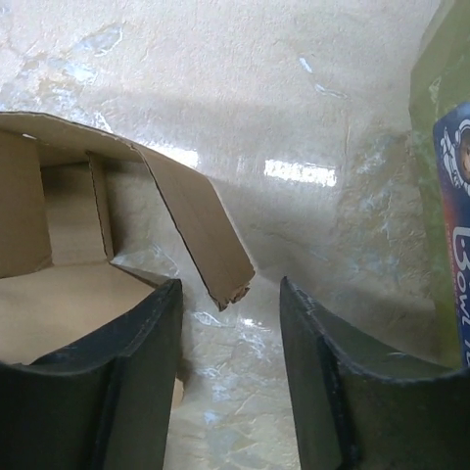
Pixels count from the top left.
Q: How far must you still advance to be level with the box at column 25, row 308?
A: The along-axis distance from the fingertips to the box at column 25, row 308 works out to 3.7 cm.
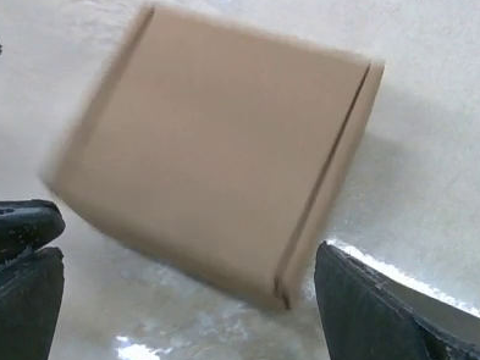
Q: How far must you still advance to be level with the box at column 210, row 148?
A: The along-axis distance from the fingertips to the box at column 210, row 148 works out to 6.0 cm.
